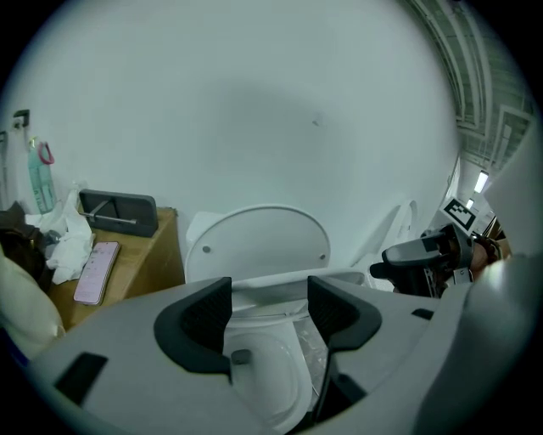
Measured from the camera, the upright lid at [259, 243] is 0.25 m away.
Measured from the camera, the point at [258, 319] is 0.37 m away.
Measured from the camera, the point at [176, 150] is 0.31 m away.
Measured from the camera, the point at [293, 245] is 0.28 m away.
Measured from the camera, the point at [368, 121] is 0.38 m away.
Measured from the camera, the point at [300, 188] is 0.47 m away.
